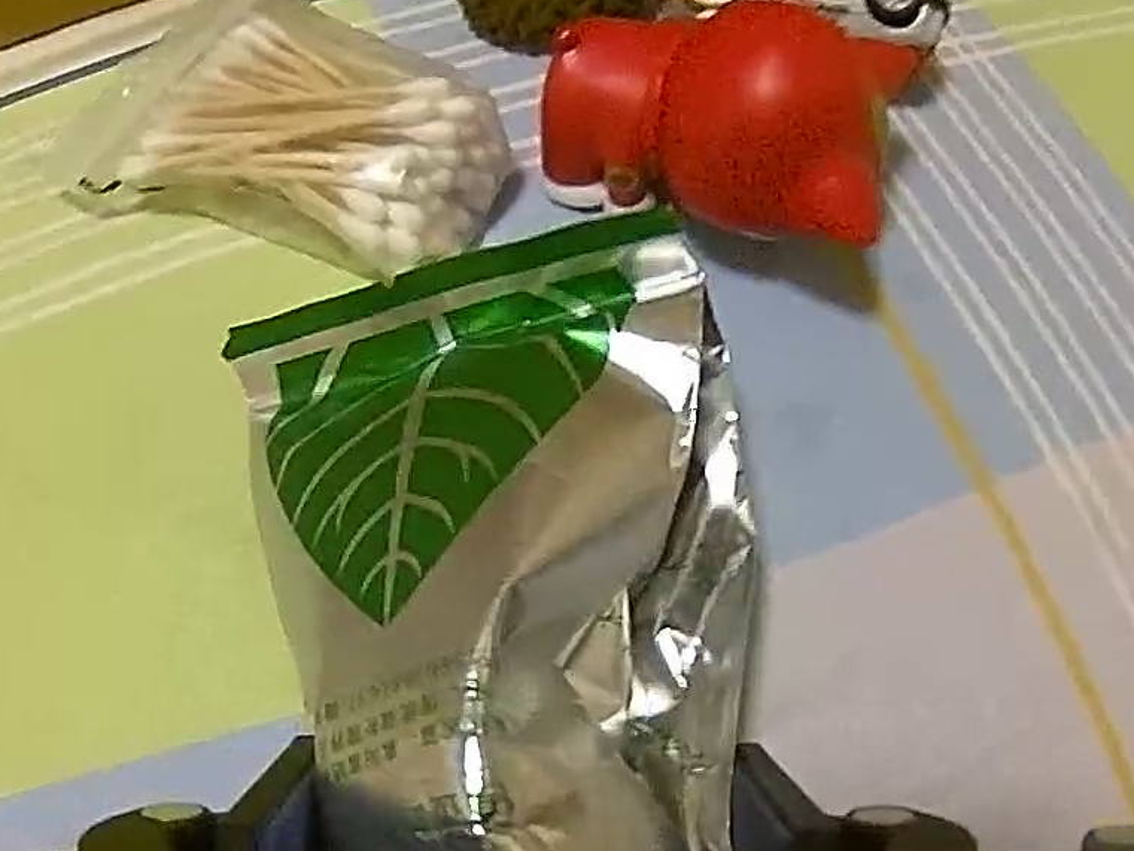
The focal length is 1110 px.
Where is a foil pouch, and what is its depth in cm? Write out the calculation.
Location: (501, 477)
Endpoints: (308, 703), (748, 642)
Size in the image = sqrt((748 - 308)^2 + (703 - 642)^2) = 444 px
True size: about 5.6 cm
Distance from the camera = focal length * true size / size in the image = 1110 * 5.6 / 444 = 14.0 cm
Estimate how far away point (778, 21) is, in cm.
18.2
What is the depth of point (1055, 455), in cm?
18.9
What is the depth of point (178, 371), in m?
0.20
